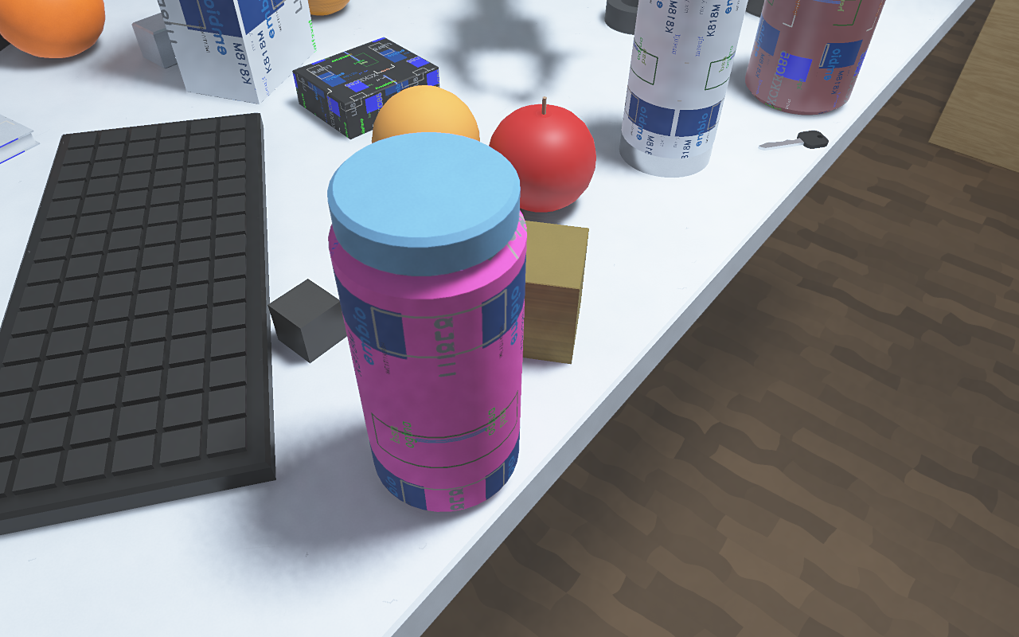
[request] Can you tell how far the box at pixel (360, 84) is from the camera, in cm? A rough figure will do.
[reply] 52cm.
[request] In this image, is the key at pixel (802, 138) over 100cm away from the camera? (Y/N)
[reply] N.
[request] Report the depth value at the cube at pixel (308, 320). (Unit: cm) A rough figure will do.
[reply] 36cm.
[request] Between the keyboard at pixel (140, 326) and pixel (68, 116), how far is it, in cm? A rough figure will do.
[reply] 27cm.
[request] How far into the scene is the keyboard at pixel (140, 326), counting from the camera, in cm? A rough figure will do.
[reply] 37cm.
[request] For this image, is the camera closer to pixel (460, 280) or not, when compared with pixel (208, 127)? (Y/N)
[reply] Y.
